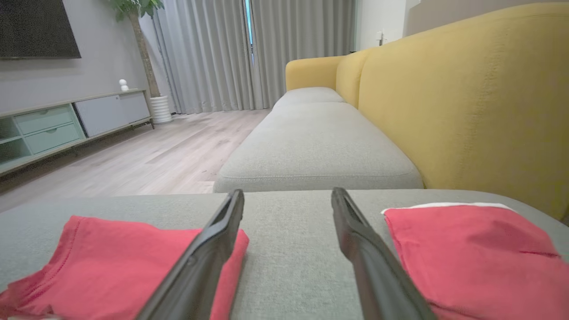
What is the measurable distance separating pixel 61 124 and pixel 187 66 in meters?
2.167

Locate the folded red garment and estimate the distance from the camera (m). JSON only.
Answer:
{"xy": [124, 253], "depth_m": 0.222}

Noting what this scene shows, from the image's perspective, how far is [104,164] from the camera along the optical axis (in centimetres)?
172.5

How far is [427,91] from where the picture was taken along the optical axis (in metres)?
0.569

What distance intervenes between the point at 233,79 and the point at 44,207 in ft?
11.228

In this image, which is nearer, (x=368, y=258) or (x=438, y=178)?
(x=368, y=258)

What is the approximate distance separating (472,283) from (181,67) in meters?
4.128

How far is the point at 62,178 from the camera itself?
1.538m

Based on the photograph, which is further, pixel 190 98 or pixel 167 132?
pixel 190 98

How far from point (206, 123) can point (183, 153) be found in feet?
3.804

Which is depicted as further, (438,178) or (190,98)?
(190,98)

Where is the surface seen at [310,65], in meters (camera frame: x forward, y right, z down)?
(2.488, 0.288, -1.280)

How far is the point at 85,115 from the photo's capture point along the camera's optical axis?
6.207ft

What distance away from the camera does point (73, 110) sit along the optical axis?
5.869 ft

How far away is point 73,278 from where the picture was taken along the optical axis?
0.202 metres

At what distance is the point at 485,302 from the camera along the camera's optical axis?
16.2 centimetres

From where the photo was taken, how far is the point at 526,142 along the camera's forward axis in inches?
16.03

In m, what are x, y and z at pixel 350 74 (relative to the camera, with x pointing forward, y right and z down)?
(1.626, 0.487, -0.768)
